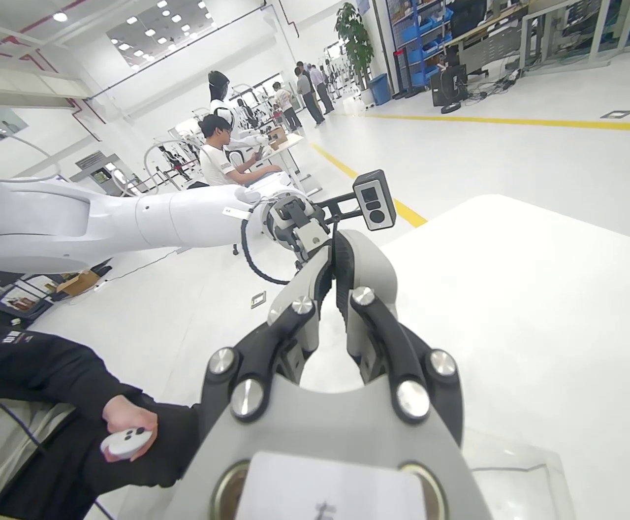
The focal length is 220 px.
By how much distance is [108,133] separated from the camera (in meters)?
5.063

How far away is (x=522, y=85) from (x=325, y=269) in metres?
4.091

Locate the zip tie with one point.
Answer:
[334,235]

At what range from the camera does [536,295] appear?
0.333m

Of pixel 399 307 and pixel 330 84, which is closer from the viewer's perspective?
pixel 399 307

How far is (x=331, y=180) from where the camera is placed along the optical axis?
9.608ft

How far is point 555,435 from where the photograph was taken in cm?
22.4

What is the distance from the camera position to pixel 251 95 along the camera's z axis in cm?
539.3

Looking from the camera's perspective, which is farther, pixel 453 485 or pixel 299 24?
pixel 299 24

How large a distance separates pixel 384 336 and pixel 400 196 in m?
2.083

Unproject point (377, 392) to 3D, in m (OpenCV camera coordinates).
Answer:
(0.012, 0.042, 0.061)

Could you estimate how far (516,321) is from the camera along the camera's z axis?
1.037ft

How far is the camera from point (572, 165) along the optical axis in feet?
4.797

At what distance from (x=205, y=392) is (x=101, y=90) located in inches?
306.33

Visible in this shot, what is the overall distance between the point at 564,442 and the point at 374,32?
6.182 m

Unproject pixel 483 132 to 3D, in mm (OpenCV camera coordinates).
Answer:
(1569, -1166, 2302)

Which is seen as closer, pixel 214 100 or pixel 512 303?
pixel 512 303

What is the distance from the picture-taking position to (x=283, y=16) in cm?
515.5
